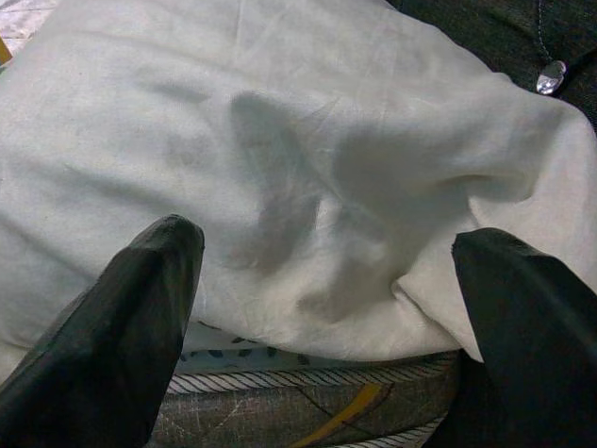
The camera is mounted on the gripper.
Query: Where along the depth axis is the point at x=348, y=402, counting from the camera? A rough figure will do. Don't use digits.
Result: Ten inches
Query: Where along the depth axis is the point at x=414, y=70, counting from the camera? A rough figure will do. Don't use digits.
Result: Six inches
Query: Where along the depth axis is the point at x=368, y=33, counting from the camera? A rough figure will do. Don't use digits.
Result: Seven inches
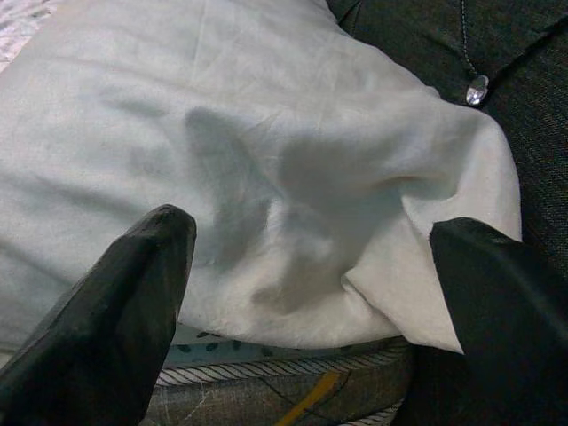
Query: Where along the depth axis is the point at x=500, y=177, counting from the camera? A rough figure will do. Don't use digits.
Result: Six inches
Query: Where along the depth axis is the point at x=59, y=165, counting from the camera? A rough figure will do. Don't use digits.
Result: Six inches
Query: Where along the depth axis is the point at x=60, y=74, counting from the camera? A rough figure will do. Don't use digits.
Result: Seven inches
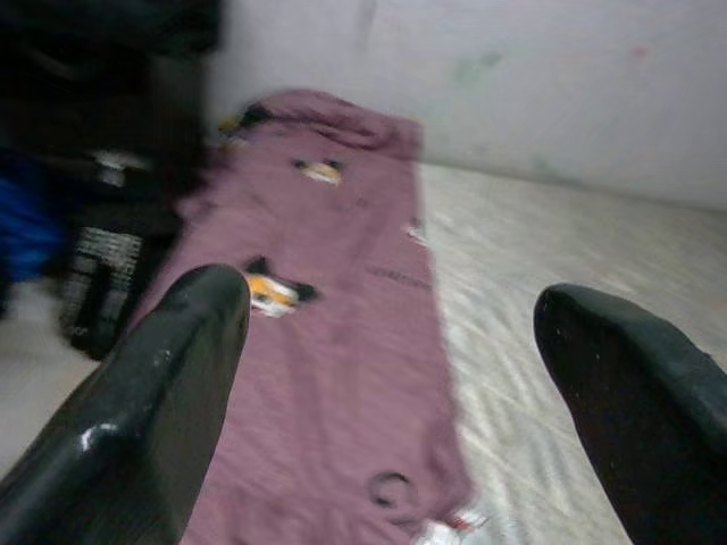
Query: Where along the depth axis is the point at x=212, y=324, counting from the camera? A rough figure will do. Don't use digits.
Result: Three inches
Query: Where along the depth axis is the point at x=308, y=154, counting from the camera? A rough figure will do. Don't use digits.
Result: Forty-five inches
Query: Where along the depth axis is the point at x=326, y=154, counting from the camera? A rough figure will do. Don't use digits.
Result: Forty-six inches
